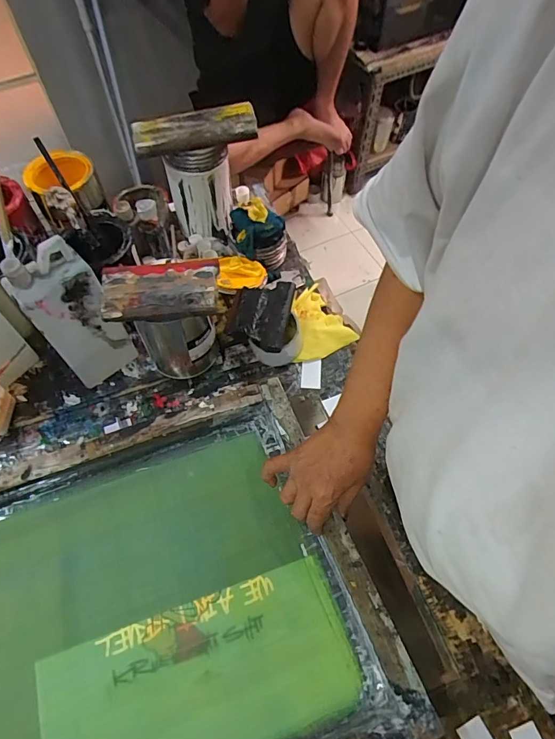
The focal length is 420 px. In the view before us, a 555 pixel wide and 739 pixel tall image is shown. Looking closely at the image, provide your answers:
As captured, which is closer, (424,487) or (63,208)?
(424,487)

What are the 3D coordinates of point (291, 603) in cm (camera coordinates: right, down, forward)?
(1.7, 29.0, 49.9)

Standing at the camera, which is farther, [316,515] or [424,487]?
[316,515]

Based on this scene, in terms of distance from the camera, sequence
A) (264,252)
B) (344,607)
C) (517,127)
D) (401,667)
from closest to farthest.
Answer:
(517,127)
(401,667)
(344,607)
(264,252)

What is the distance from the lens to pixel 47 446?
0.615 m

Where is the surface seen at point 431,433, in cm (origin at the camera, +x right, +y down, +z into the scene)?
(11.2, 4.9, 31.1)

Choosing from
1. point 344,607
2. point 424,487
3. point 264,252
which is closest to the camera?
point 424,487

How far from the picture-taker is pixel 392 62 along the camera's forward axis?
72.90 inches

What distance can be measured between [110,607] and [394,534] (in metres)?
0.374

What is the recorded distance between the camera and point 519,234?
214 millimetres

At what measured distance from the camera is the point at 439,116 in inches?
10.45

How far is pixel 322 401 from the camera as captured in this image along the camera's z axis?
2.153 ft

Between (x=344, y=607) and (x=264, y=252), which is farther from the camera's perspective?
(x=264, y=252)

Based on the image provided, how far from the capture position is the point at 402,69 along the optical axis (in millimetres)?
1900

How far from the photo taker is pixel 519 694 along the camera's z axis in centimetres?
45.4

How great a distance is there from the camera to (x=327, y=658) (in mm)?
468

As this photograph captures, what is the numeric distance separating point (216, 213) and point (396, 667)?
751 mm

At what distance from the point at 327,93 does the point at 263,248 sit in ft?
3.906

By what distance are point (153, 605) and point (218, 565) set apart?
0.091 m

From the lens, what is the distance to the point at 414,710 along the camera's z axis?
1.340 feet

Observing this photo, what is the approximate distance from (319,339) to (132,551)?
0.419 meters

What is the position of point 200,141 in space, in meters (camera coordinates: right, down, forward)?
(-0.124, -0.356, 0.701)

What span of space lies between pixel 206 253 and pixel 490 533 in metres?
0.668
